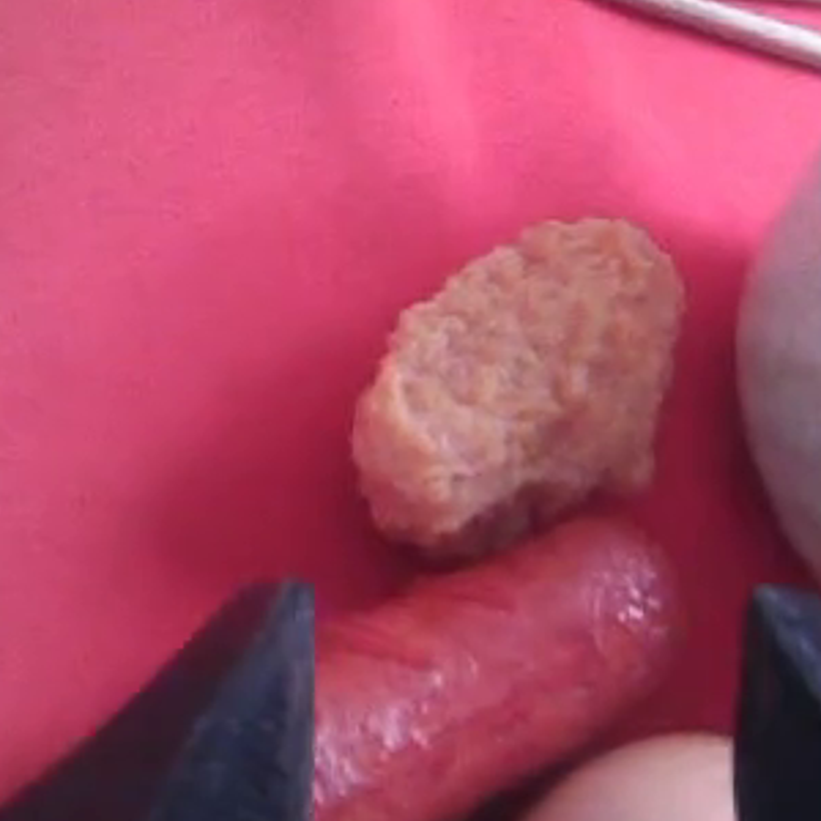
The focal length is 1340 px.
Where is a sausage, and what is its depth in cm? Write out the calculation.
Position in the image: (477, 674)
Opposite edges: (394, 593), (518, 784)
Size in the image = √((518 − 394)² + (784 − 593)²) = 228 px
Physical size ≈ 2.8 cm
Depth = focal length × physical size ÷ size in the image = 1340 × 2.8 ÷ 228 = 16.5 cm
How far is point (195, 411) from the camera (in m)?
0.181
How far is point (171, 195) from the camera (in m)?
0.191
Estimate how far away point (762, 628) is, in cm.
11.2
